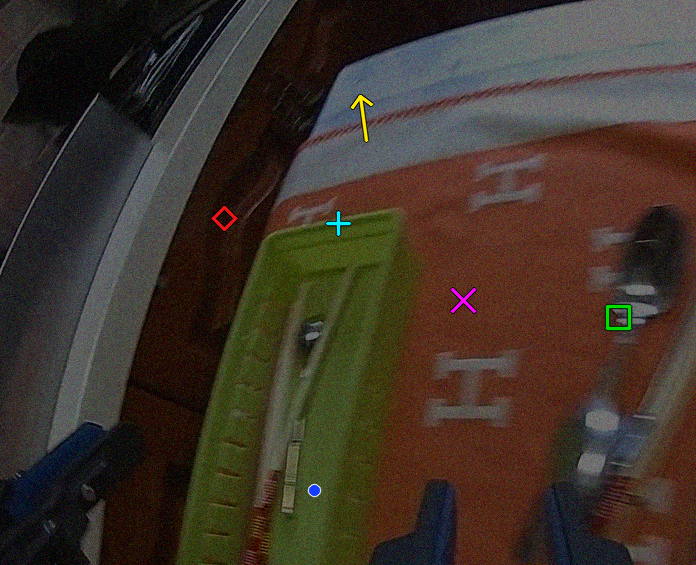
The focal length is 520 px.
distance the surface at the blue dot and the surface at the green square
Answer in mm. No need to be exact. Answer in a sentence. The distance separating the surface at the blue dot and the surface at the green square is roughly 204 mm.
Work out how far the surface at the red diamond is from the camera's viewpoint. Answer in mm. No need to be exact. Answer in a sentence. From the viewpoint of this photo, the surface at the red diamond is 559 mm away.
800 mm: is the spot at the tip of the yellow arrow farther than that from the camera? No
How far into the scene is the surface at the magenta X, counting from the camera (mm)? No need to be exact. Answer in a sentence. From where the picture was taken, the surface at the magenta X is about 307 mm away.
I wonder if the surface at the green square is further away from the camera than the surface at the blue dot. No
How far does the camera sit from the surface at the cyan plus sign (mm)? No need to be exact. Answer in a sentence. Seen from the camera, the surface at the cyan plus sign lies at a depth of 354 mm.
